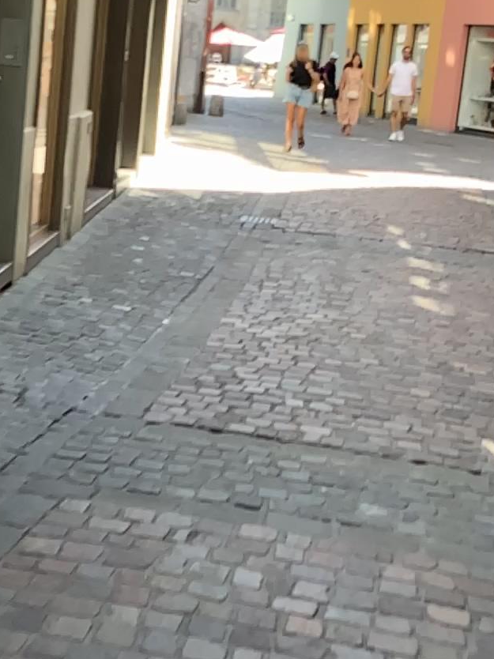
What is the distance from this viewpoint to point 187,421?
15.7 ft

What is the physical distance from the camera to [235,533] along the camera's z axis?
3.75 metres

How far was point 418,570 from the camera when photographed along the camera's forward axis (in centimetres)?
365

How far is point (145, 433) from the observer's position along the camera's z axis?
461cm

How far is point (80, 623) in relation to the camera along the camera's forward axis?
307 centimetres

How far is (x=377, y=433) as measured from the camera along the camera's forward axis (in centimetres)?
486

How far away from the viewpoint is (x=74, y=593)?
10.6 feet

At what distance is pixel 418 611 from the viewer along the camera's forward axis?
3.37 m
